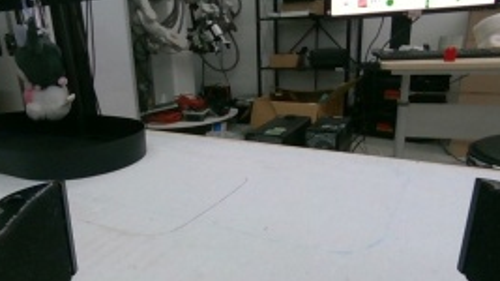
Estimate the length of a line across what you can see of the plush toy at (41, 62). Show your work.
Real size ≈ 12.0 cm
Edges: (33, 19), (52, 118)
Size in pixels = √((52 - 33)² + (118 - 19)²) = 101 px
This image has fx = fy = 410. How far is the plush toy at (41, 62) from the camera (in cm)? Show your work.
Depth = focal length · real size / size in pixels = 410 · 12.0 / 101 = 48.7 cm
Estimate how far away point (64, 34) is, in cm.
50.9
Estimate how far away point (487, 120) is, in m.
1.617
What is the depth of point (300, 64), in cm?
299.6
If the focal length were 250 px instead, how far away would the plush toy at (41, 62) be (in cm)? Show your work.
Depth = focal length · real size / size in pixels = 250 · 12.0 / 101 = 29.7 cm
